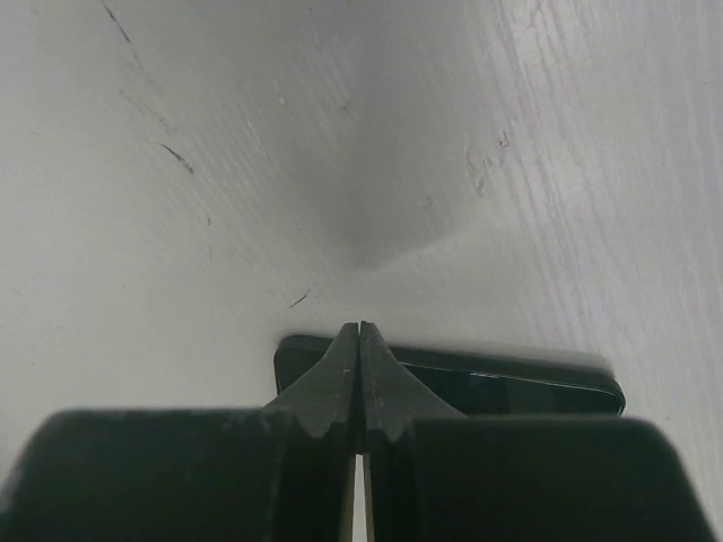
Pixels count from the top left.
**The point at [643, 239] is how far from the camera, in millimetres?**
~143 millimetres

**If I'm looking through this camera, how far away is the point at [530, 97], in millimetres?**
~123 millimetres

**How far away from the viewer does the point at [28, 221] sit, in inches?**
~6.9 inches

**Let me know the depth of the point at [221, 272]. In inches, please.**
~6.9 inches

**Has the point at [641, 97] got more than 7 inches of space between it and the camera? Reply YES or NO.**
NO

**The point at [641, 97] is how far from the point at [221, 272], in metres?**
~0.152 metres

